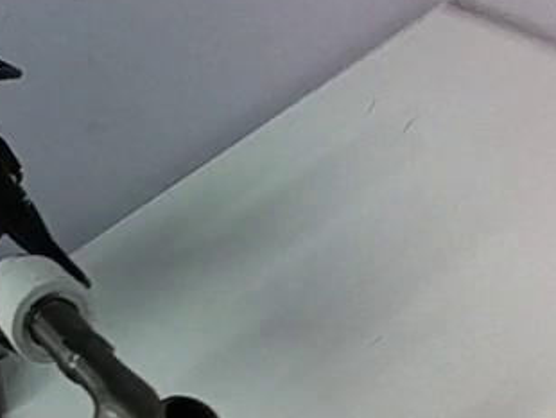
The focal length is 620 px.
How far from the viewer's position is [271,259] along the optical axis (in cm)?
57.9

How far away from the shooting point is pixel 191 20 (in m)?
0.655

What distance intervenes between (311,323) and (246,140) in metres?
0.289

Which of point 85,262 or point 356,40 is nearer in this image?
point 85,262

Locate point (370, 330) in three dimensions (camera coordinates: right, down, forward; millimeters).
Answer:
(75, 96, 482)

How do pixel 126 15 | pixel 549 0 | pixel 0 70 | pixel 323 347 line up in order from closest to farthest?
1. pixel 323 347
2. pixel 0 70
3. pixel 126 15
4. pixel 549 0

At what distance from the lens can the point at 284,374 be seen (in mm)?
482

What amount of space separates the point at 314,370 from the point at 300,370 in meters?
0.012

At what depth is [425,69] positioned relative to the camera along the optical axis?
2.292 ft

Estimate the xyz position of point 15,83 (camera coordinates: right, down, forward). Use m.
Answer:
(-0.273, -0.134, 0.598)

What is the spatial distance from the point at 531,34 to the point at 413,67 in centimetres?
16.0

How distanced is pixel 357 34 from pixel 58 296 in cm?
61.9

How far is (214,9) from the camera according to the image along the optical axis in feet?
2.166

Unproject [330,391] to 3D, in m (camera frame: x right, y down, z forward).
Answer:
(0.043, 0.138, 0.456)

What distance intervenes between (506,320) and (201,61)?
0.431m

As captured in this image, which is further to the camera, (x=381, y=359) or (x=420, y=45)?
(x=420, y=45)

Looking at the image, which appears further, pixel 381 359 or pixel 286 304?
pixel 286 304

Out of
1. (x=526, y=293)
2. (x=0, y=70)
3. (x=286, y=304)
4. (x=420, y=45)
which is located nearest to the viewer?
(x=526, y=293)

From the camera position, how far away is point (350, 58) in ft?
2.518

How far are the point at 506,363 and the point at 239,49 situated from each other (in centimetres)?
45.3

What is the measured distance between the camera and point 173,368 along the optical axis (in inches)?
20.66

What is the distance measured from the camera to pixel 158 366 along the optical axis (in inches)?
20.92

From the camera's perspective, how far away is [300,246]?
1.895ft
